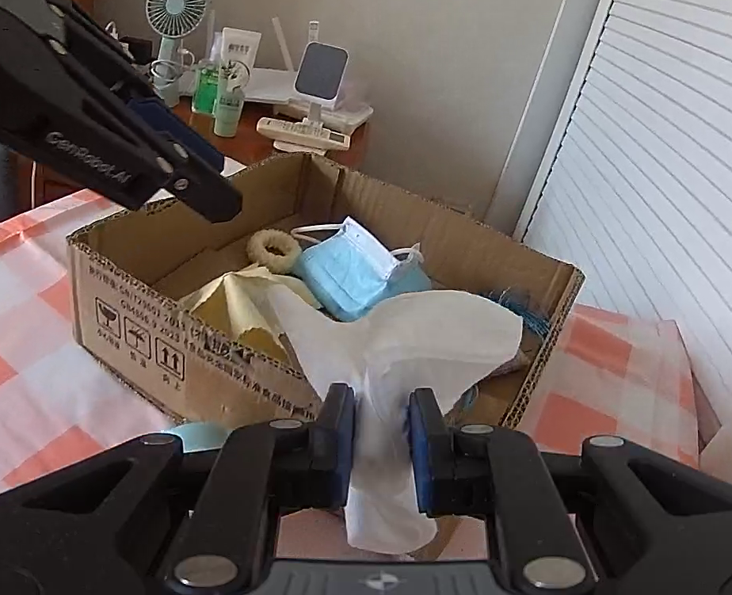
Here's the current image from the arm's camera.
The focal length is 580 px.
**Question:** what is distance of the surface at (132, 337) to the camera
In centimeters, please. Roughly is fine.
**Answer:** 30 cm.

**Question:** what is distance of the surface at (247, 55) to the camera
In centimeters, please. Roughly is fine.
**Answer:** 75 cm.

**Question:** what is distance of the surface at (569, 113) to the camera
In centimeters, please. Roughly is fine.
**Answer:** 96 cm.

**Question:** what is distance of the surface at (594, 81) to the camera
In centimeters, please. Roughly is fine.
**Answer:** 88 cm.

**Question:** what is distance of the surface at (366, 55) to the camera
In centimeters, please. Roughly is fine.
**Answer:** 100 cm.

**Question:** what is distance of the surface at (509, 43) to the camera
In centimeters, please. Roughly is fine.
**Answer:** 97 cm.

